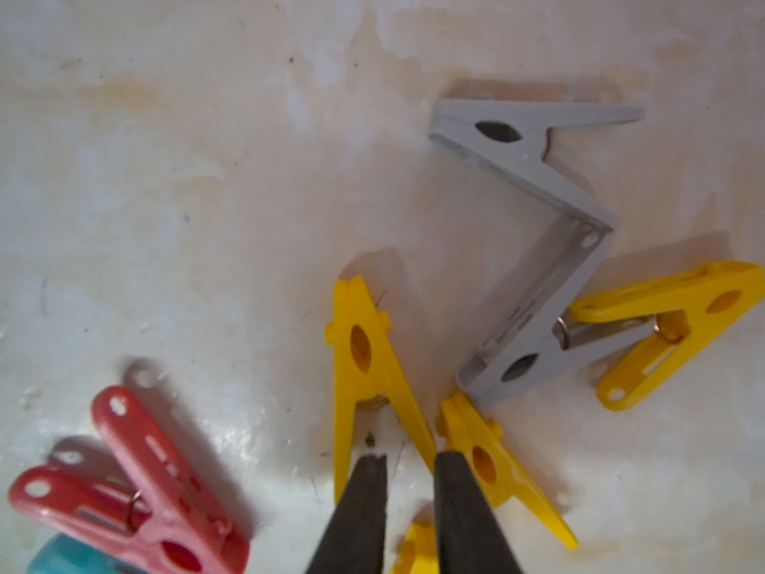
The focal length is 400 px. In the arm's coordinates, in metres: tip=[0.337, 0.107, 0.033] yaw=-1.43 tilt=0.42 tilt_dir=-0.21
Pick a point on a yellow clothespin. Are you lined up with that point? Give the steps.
Yellow clothespin: at (413, 568)
Where the gripper would land: (413, 458)
Offset right in the picture ≈ 0.000 m
Offset up in the picture ≈ -0.028 m
Picture right, in the arm's axes = (cos(yaw), sin(yaw)) = (cos(-1.43), sin(-1.43)) = (0.140, -0.990)
Picture up, in the arm's axes = (-sin(yaw), cos(yaw)) = (0.990, 0.140)
Move = offset right * picture right + offset up * picture up = 0.000 * (0.140, -0.990) + (-0.028) * (0.990, 0.140) = (-0.028, -0.004) m
Goal = tip + move = (0.337, 0.107) + (-0.028, -0.004) = (0.309, 0.103) m
Distance to move = sqrt((-0.028)^2 + (-0.004)^2) = 0.028 m
Lined up (within 0.02 m)? 0.028 >= 0.02, so no
